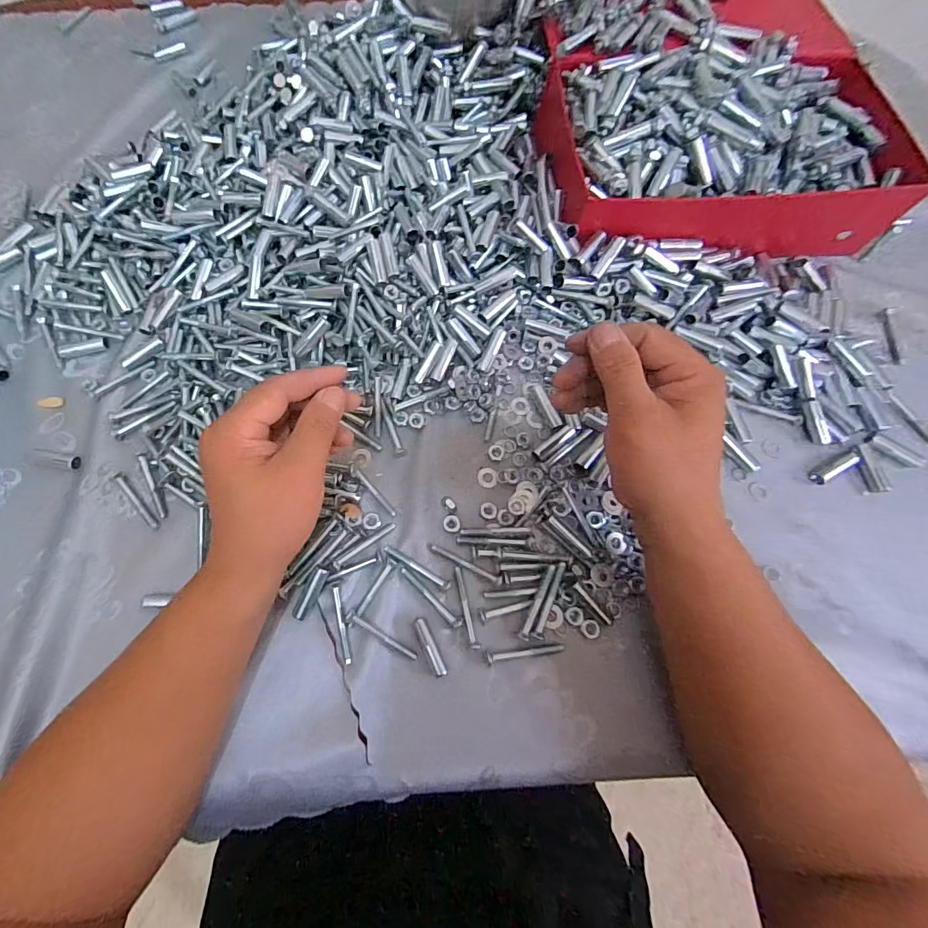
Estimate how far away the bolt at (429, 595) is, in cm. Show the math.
Edge pixels: (401, 566), (458, 627)
Real size: about 6.1 cm
Size in pixels = sqrt((458 - 401)^2 + (627 - 566)^2) = 83 px
Focal length: about 450 px
Distance from the camera = focal length * real size / size in pixels = 450 * 6.1 / 83 = 33.1 cm
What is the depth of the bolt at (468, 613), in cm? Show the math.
Edge pixels: (456, 566), (475, 649)
Real size: about 6.1 cm
Size in pixels = sqrt((475 - 456)^2 + (649 - 566)^2) = 85 px
Distance from the camera = focal length * real size / size in pixels = 450 * 6.1 / 85 = 32.3 cm
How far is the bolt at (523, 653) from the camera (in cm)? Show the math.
Edge pixels: (483, 658), (564, 647)
Real size: about 5.7 cm
Size in pixels = sqrt((564 - 483)^2 + (658 - 647)^2) = 82 px
Distance from the camera = focal length * real size / size in pixels = 450 * 5.7 / 82 = 31.3 cm
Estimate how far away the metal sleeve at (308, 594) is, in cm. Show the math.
Edge pixels: (323, 568), (297, 620)
Real size: about 4.1 cm
Size in pixels = sqrt((323 - 297)^2 + (620 - 568)^2) = 58 px
Distance from the camera = focal length * real size / size in pixels = 450 * 4.1 / 58 = 31.8 cm
